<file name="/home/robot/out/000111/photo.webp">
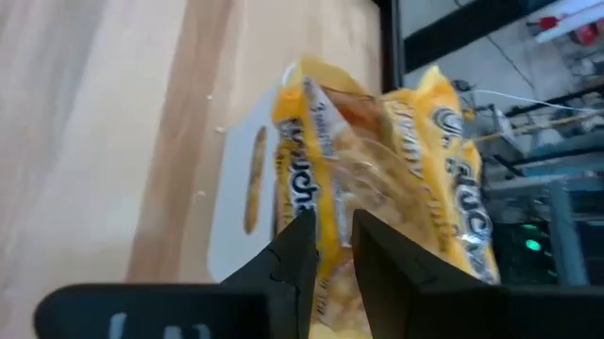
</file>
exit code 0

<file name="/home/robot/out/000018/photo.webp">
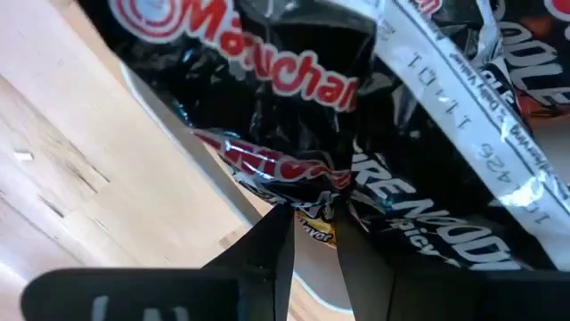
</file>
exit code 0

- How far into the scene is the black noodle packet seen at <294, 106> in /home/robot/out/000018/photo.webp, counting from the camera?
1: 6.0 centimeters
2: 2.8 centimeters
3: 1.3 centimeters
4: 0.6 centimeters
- 1: 6.0 centimeters
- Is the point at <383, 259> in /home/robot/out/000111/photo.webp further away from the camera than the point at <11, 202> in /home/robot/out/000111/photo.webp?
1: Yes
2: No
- 2: No
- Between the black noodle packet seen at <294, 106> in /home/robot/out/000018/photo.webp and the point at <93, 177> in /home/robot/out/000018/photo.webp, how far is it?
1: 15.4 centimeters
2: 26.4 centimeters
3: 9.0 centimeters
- 1: 15.4 centimeters
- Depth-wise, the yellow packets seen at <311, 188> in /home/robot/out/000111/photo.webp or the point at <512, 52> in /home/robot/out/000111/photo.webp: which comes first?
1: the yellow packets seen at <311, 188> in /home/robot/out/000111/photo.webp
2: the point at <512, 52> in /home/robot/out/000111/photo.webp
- 1: the yellow packets seen at <311, 188> in /home/robot/out/000111/photo.webp
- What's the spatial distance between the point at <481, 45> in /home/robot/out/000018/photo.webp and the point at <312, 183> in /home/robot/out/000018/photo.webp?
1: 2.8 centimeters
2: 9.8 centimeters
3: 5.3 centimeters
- 3: 5.3 centimeters
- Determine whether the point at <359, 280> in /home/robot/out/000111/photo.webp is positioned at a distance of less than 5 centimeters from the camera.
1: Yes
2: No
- 2: No
